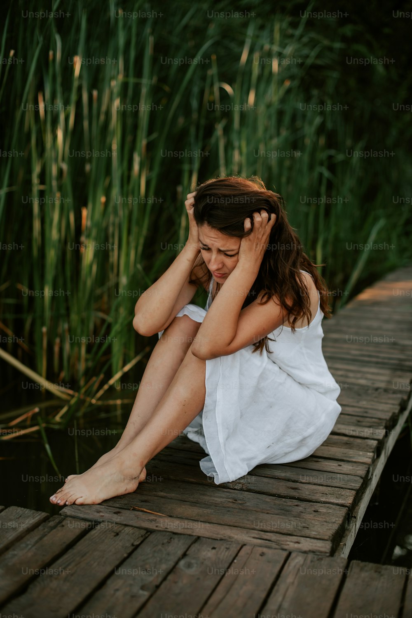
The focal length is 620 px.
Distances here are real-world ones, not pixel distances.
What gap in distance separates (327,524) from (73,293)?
1629 millimetres

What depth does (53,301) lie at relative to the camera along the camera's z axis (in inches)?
105

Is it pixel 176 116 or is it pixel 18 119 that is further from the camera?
pixel 176 116

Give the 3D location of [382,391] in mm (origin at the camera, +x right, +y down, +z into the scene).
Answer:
(716, 334, 2510)

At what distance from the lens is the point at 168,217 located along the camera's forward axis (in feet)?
10.9

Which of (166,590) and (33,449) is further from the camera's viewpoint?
(33,449)

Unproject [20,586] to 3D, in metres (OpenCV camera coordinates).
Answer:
(-0.38, 0.56, 1.25)

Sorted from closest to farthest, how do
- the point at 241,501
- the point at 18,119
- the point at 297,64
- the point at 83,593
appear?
the point at 83,593, the point at 241,501, the point at 18,119, the point at 297,64

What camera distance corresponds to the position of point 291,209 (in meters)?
3.27

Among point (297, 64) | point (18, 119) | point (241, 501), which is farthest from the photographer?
point (297, 64)

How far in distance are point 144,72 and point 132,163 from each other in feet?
1.43

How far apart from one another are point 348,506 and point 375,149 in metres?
3.96

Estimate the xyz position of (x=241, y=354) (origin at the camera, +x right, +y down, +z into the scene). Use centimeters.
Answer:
(10, 13, 170)

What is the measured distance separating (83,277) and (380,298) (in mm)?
2398

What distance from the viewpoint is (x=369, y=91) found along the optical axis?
15.5 feet

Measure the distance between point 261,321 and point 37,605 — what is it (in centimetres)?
88

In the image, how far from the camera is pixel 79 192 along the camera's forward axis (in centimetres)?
280

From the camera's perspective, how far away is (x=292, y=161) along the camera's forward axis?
3.53m

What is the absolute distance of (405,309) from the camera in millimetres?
3984

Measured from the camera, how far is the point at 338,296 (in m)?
4.50

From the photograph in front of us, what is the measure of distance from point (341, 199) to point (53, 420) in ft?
7.87

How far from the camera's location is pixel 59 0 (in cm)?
214

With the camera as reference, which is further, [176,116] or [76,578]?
[176,116]
